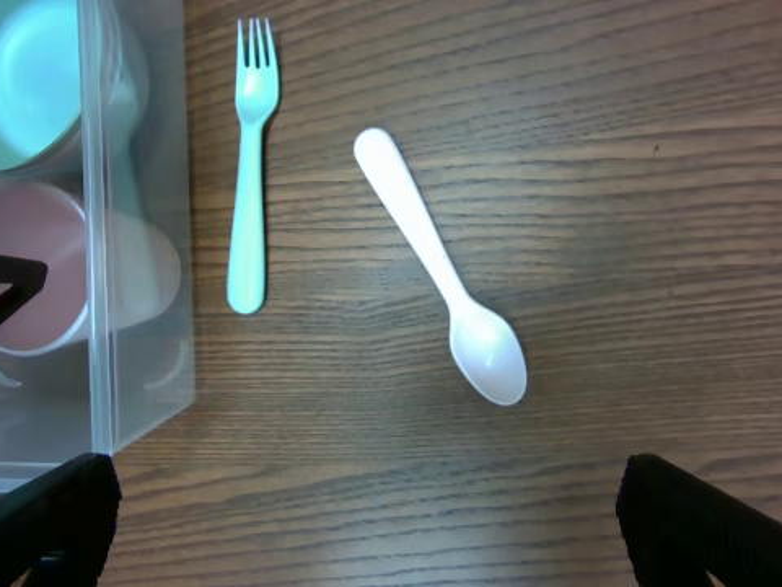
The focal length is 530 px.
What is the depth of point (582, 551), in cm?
27.1
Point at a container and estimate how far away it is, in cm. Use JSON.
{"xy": [30, 410], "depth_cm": 32.8}
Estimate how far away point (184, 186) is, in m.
0.310
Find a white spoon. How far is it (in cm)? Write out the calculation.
Location: (483, 339)
Endpoints: (376, 129), (512, 403)
Span in the image = sqrt((512 - 376)**2 + (403 - 129)**2) = 306 px
Real span ~ 15.8 cm
Distance from the camera = focal length * real span / span in the image = 530 * 15.8 / 306 = 27.4 cm
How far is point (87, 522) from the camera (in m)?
0.086
